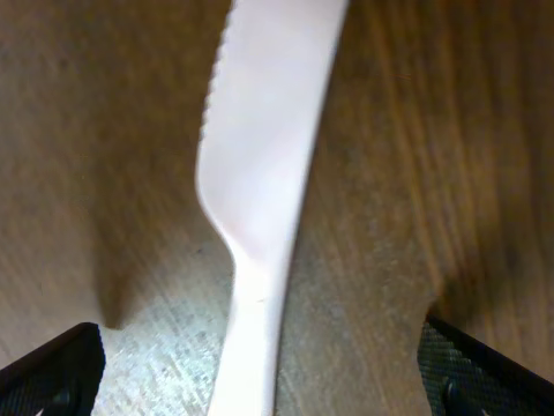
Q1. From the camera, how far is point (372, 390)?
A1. 10.7 cm

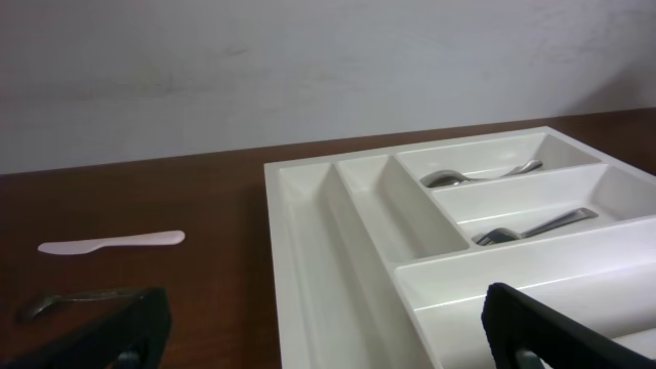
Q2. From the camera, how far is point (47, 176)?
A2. 54.9 cm

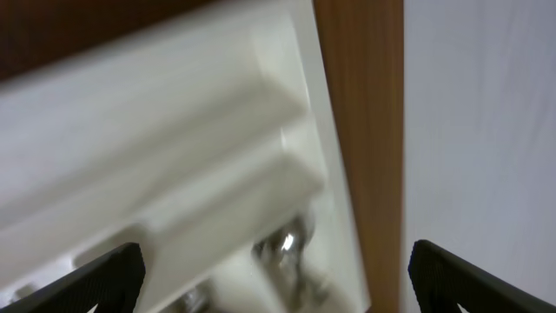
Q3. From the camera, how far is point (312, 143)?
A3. 26.0 cm

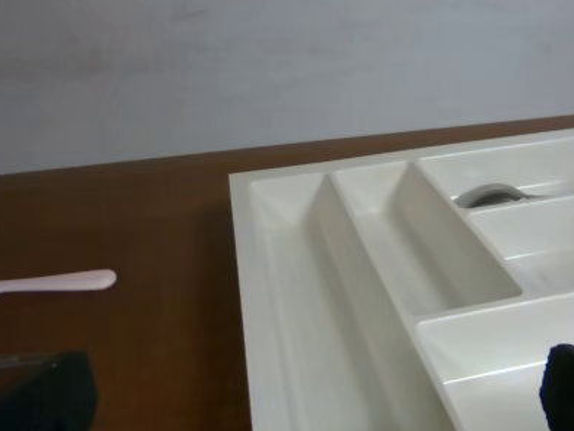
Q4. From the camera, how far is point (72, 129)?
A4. 58.8 cm

